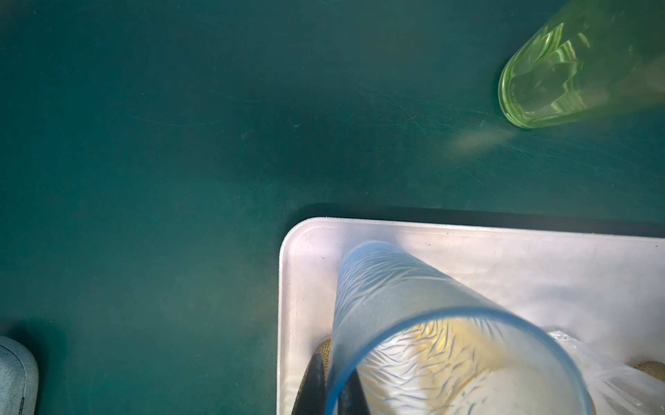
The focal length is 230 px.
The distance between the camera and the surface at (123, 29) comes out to 186 millimeters.
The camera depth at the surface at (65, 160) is 203 millimeters.
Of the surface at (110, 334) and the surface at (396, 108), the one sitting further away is the surface at (110, 334).
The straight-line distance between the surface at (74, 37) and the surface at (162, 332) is 245 millimeters.
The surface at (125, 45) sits 188 millimeters from the camera.
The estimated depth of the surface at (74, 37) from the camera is 188 millimeters.
